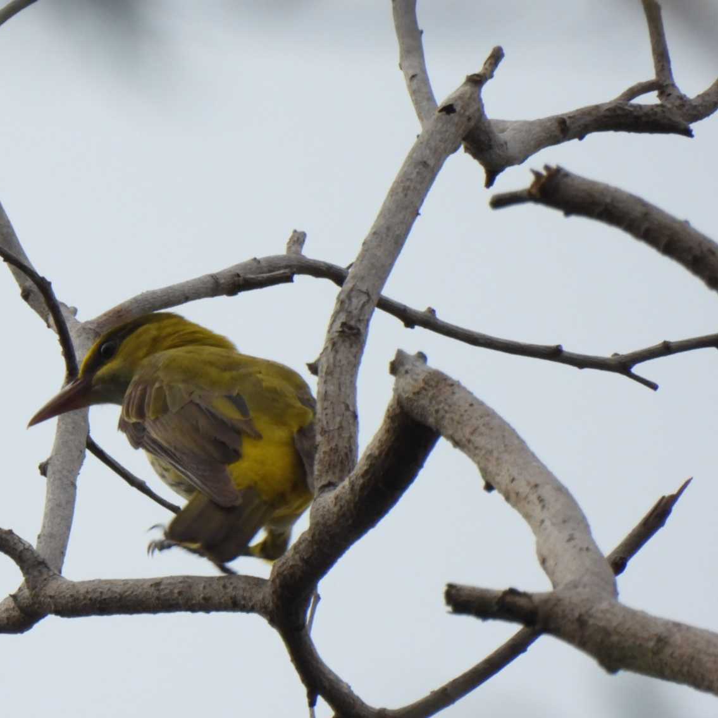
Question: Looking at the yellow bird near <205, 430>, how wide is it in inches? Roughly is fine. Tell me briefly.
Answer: roughly 3 in

